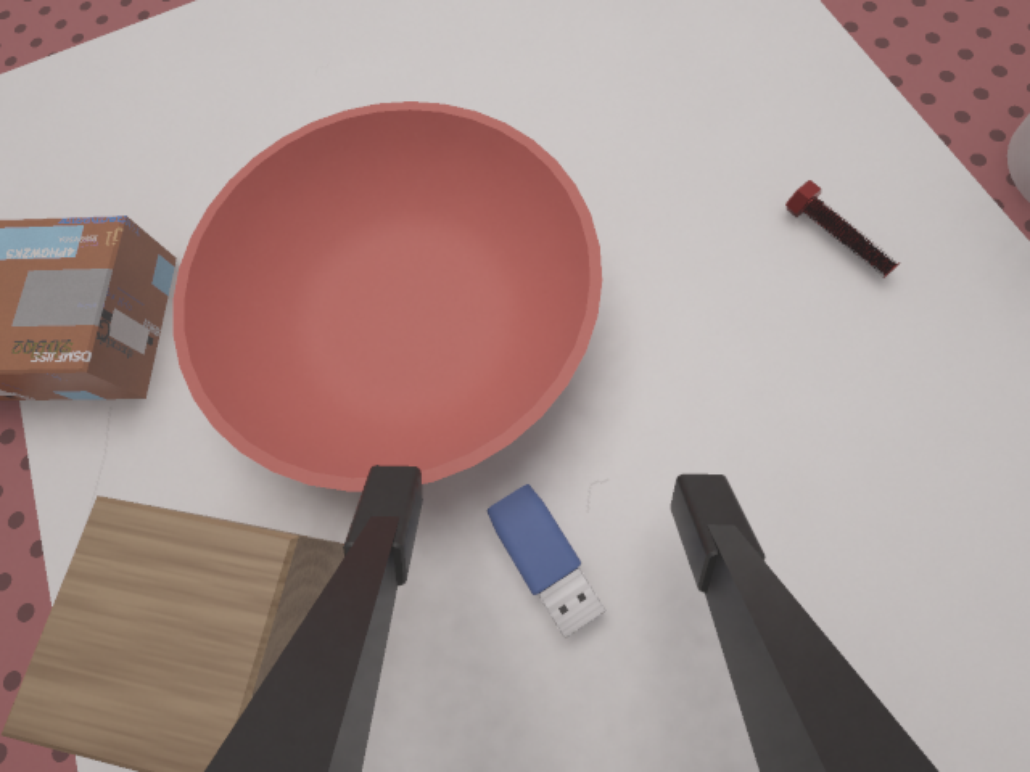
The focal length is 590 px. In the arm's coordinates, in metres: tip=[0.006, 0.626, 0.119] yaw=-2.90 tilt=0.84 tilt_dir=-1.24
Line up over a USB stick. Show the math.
USB stick: at (544, 558)
Spot straight below the gripper: (550, 508)
Offset right in the picture ≈ -0.001 m
Offset up in the picture ≈ -0.013 m
Picture right, in the arm's axes = (cos(yaw), sin(yaw)) = (cos(-2.90), sin(-2.90)) = (-0.971, -0.239)
Picture up, in the arm's axes = (-sin(yaw), cos(yaw)) = (0.239, -0.971)
Move = offset right × picture right + offset up × picture up = -0.001 × (-0.971, -0.239) + (-0.013) × (0.239, -0.971) = (-0.002, 0.013) m
Target = tip + move = (0.006, 0.626) + (-0.002, 0.013) = (0.004, 0.639) m
Distance to move = √((-0.002)² + 0.013²) = 0.013 m
Lined up to begin with (within 0.02 m)? 0.013 < 0.02, so yes
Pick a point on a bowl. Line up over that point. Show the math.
Bowl: at (387, 295)
Spot straight below the gripper: (550, 508)
Offset right in the picture ≈ -0.048 m
Offset up in the picture ≈ 0.062 m
Picture right, in the arm's axes = (cos(yaw), sin(yaw)) = (cos(-2.90), sin(-2.90)) = (-0.971, -0.239)
Picture up, in the arm's axes = (-sin(yaw), cos(yaw)) = (0.239, -0.971)
Move = offset right × picture right + offset up × picture up = -0.048 × (-0.971, -0.239) + 0.062 × (0.239, -0.971) = (0.061, -0.049) m
Target = tip + move = (0.006, 0.626) + (0.061, -0.049) = (0.067, 0.577) m
Distance to move = √(0.061² + (-0.049)²) = 0.078 m
Lined up to begin with (within 0.02 m)? 0.078 ≥ 0.02, so no
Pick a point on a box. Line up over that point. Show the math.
Box: at (79, 307)
Spot straight below the gripper: (550, 508)
Offset right in the picture ≈ -0.126 m
Offset up in the picture ≈ 0.049 m
Picture right, in the arm's axes = (cos(yaw), sin(yaw)) = (cos(-2.90), sin(-2.90)) = (-0.971, -0.239)
Picture up, in the arm's axes = (-sin(yaw), cos(yaw)) = (0.239, -0.971)
Move = offset right × picture right + offset up × picture up = -0.126 × (-0.971, -0.239) + 0.049 × (0.239, -0.971) = (0.134, -0.017) m
Target = tip + move = (0.006, 0.626) + (0.134, -0.017) = (0.140, 0.609) m
Distance to move = √(0.134² + (-0.017)²) = 0.135 m
Lined up to begin with (within 0.02 m)? 0.135 ≥ 0.02, so no
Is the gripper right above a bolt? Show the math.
Bolt: at (837, 227)
Spot straight below the gripper: (550, 508)
Offset right in the picture ≈ 0.084 m
Offset up in the picture ≈ 0.080 m
Picture right, in the arm's axes = (cos(yaw), sin(yaw)) = (cos(-2.90), sin(-2.90)) = (-0.971, -0.239)
Picture up, in the arm's axes = (-sin(yaw), cos(yaw)) = (0.239, -0.971)
Move = offset right × picture right + offset up × picture up = 0.084 × (-0.971, -0.239) + 0.080 × (0.239, -0.971) = (-0.062, -0.098) m
Target = tip + move = (0.006, 0.626) + (-0.062, -0.098) = (-0.056, 0.528) m
Distance to move = √((-0.062)² + (-0.098)²) = 0.116 m
Lined up (within 0.02 m)? 0.116 ≥ 0.02, so no
